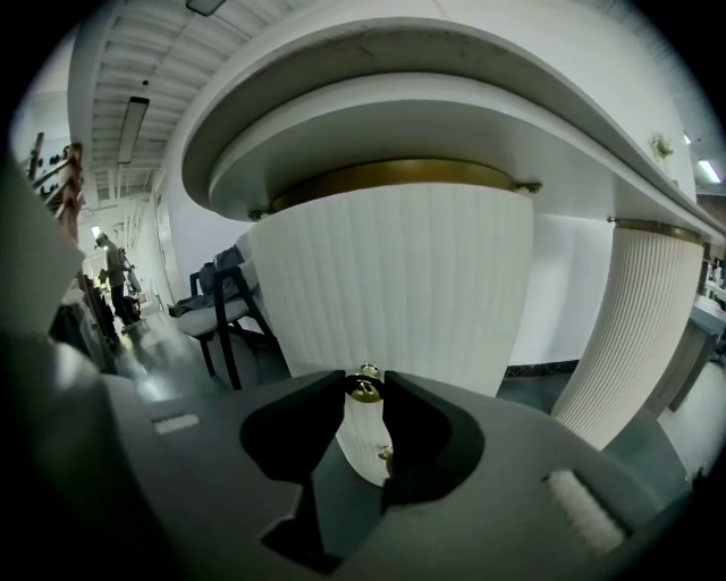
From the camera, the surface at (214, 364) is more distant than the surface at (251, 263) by 20 centimetres.
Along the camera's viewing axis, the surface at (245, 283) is 64 centimetres out.
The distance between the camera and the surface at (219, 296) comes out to 53 centimetres.
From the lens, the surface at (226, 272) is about 56 centimetres away.
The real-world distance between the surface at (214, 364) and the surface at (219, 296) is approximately 74 centimetres.
